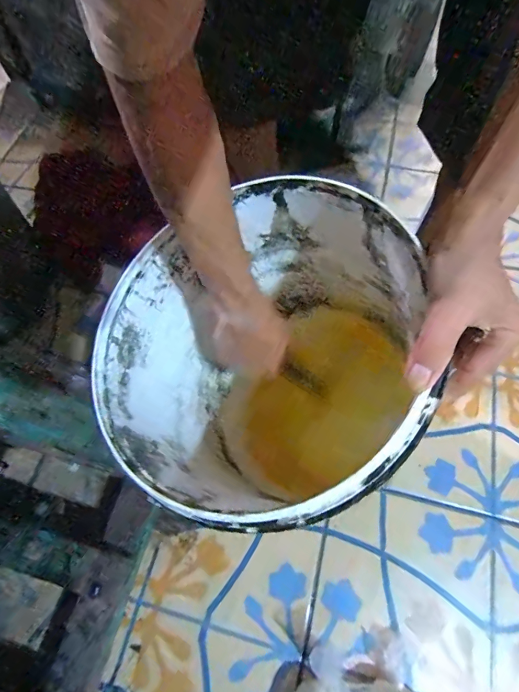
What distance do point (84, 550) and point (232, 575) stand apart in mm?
229

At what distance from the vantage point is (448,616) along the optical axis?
21.76 inches

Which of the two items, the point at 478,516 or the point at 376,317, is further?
the point at 478,516

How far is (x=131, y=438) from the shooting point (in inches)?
13.90

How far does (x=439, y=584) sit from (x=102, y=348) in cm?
58.1

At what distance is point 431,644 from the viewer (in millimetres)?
536

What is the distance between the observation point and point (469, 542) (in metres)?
0.603

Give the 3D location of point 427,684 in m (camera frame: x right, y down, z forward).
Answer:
(0.222, 0.448, 0.515)

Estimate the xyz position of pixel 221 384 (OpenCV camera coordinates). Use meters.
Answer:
(-0.058, 0.059, 0.585)

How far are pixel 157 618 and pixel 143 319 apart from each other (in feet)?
1.479

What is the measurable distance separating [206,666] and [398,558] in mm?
317

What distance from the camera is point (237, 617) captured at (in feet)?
1.875

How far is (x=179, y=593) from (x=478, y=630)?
16.99 inches

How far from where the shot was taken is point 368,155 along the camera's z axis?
1.002 m

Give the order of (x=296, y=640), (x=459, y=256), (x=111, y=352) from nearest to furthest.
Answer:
(x=459, y=256) < (x=111, y=352) < (x=296, y=640)

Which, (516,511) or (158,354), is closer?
(158,354)

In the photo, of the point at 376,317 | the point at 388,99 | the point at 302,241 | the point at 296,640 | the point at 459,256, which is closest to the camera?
the point at 459,256

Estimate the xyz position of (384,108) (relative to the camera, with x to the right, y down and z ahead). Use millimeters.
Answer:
(327, -619, 1014)

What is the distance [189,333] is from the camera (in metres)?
0.505

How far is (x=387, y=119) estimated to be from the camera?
1013mm

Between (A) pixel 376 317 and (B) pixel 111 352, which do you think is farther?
(A) pixel 376 317

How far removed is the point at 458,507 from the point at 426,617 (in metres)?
0.167

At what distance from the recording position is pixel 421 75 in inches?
39.85
